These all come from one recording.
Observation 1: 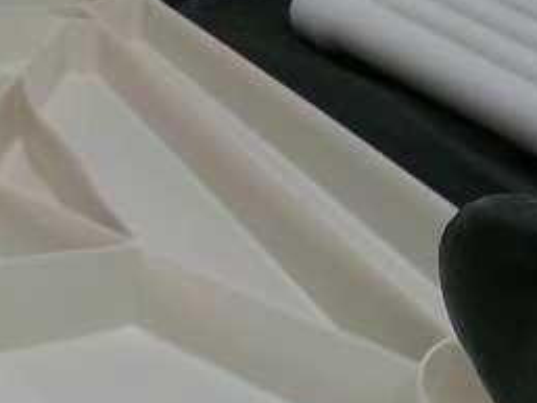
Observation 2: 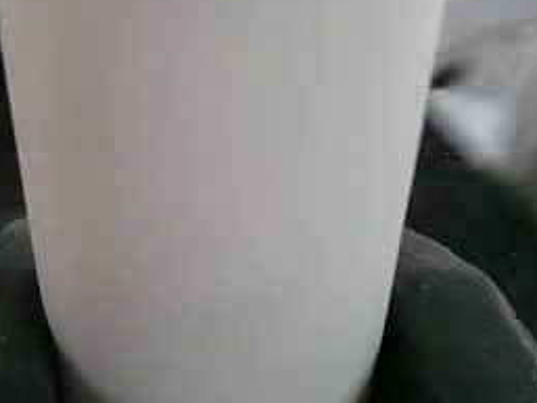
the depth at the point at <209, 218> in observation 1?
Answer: 34.3cm
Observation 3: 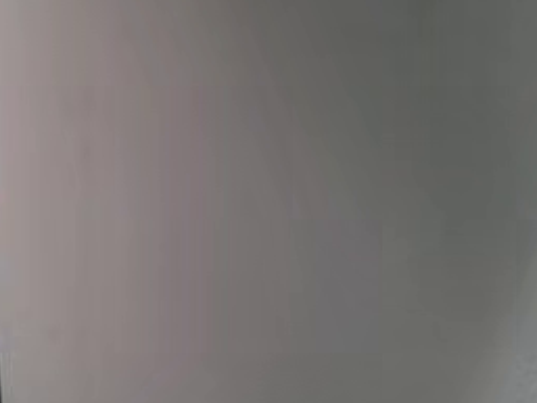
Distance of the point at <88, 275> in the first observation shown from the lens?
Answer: 28.0cm
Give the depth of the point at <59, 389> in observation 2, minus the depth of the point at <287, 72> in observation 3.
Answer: 2.0cm
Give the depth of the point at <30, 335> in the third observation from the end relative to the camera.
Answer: 26.5cm
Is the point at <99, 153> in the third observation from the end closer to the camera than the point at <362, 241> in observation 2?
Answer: no
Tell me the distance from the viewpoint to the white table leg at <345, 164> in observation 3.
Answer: 5.3cm
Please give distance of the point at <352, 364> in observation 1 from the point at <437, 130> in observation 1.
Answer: 22.1cm
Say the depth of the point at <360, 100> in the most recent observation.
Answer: 5.1cm
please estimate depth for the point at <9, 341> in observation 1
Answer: 26.1cm
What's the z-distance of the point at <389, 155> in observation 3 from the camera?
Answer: 5.3cm
